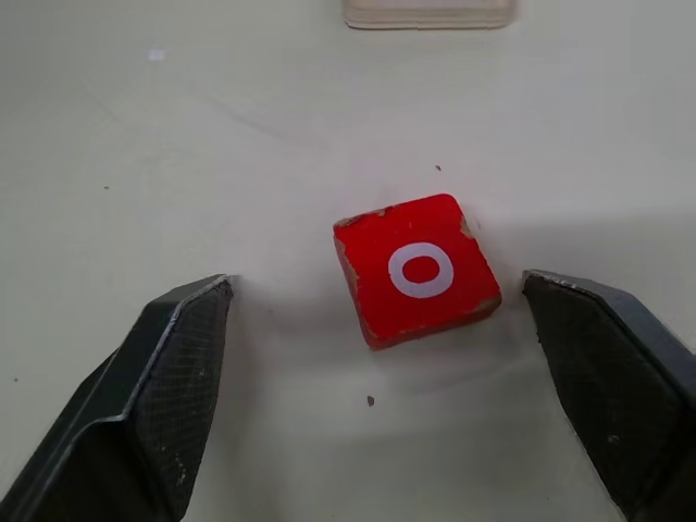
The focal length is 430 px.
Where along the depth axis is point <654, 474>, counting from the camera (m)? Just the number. 0.061
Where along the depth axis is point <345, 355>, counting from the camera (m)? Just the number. 0.100
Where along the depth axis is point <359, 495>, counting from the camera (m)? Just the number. 0.087
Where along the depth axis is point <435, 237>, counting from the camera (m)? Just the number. 0.100
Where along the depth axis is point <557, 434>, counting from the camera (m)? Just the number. 0.088
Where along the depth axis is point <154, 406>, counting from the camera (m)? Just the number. 0.062
